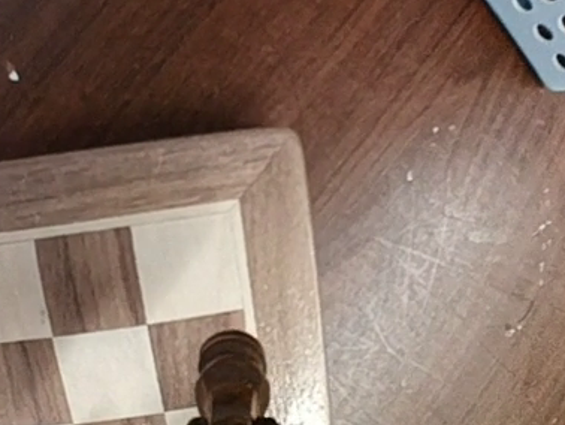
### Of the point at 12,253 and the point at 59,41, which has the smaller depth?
the point at 12,253

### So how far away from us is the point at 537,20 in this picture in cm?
17.4 cm

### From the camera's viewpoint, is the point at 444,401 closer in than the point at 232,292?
no

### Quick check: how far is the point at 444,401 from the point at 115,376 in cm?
14.1 cm

